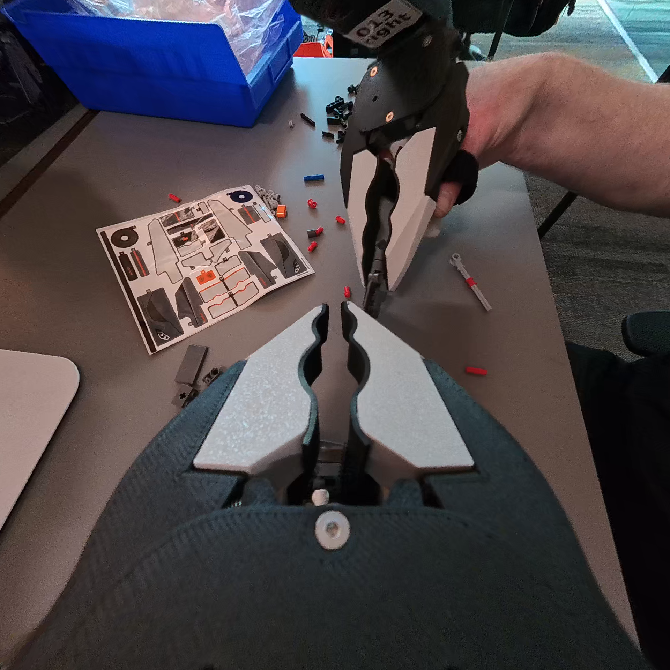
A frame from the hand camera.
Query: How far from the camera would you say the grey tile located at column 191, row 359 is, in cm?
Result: ~23.0 centimeters.
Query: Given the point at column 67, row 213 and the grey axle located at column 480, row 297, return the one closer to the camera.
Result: The grey axle located at column 480, row 297.
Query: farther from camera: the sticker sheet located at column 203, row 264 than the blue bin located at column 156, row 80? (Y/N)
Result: N.
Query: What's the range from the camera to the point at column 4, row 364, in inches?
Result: ~9.1 inches.
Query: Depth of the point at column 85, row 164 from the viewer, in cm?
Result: ~35.6 centimeters.
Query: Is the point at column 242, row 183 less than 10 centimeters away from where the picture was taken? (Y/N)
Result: N.
